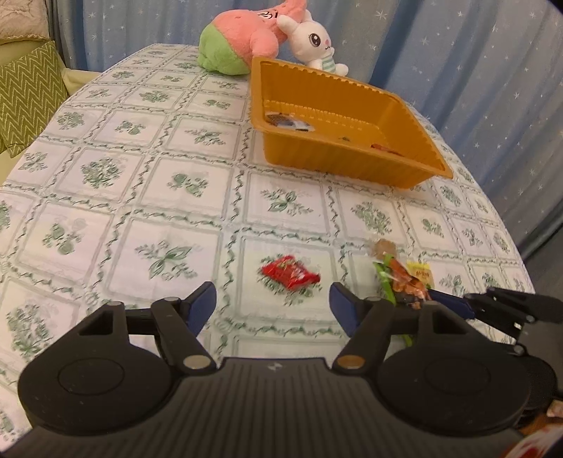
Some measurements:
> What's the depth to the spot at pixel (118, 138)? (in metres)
Roughly 0.265 metres
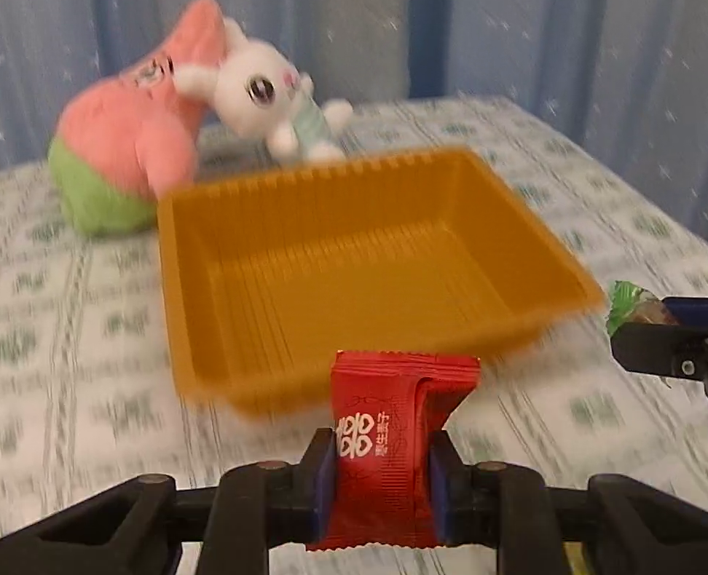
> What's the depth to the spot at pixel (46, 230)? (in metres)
Roughly 0.503 metres
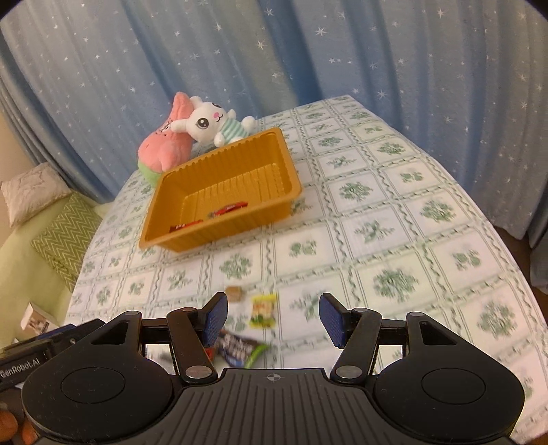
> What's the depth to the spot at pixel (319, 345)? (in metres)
Roughly 0.253 metres
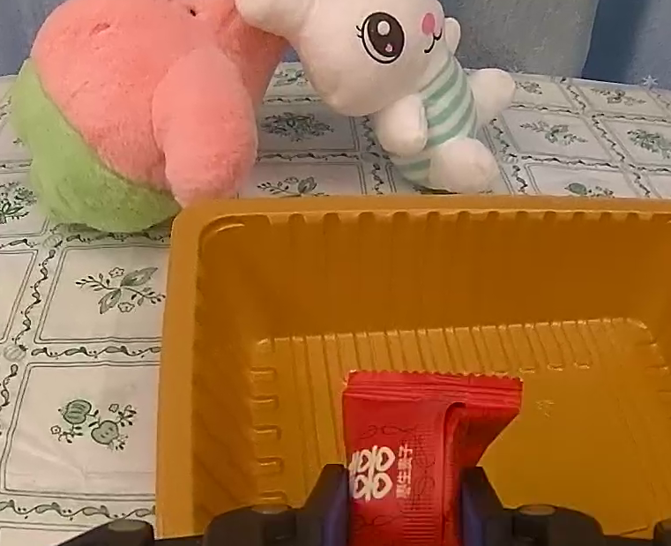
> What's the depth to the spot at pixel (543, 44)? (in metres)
Roughly 0.572 metres
